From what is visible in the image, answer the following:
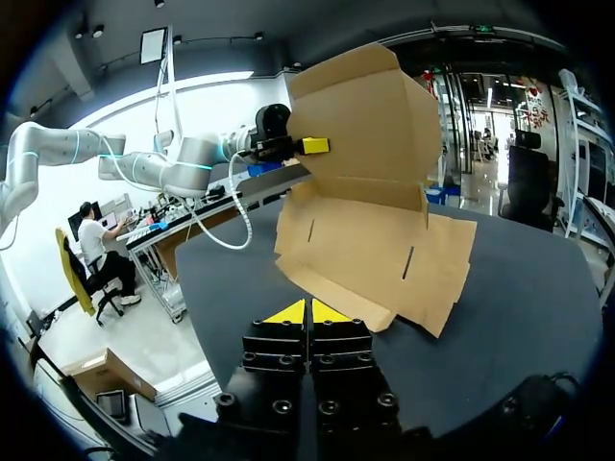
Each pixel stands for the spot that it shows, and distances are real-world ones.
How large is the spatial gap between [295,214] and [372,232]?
0.169 m

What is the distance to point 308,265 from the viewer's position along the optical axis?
0.384 meters

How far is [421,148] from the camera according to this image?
0.629ft

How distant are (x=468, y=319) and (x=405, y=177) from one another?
0.699 ft

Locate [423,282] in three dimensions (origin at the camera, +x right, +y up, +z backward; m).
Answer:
(0.137, -0.063, -0.211)

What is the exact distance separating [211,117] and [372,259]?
347.7 centimetres

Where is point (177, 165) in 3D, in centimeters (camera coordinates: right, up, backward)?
(-31.0, 15.3, -38.4)

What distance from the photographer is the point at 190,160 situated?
391 millimetres

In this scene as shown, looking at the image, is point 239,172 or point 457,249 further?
point 239,172

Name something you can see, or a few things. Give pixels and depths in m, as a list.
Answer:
- box (370, 250): 0.286 m

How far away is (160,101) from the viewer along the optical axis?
1.963 meters

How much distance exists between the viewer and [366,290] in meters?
0.287

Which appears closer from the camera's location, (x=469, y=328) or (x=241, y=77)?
(x=469, y=328)

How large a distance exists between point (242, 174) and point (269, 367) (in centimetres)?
296.5

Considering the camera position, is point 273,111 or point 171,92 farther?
point 171,92

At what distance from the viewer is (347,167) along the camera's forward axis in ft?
0.942

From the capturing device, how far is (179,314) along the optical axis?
4.193ft

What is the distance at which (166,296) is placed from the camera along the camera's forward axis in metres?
1.235
